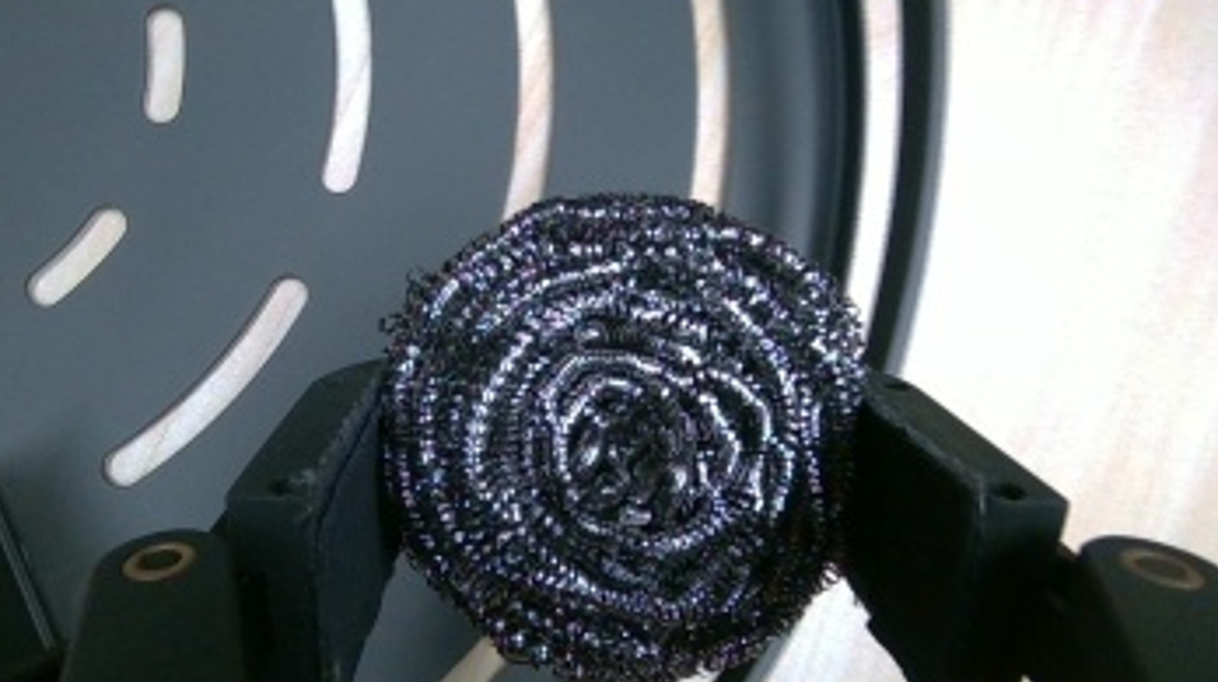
the round steel-wool scourer aperture needed: 5.3 cm.
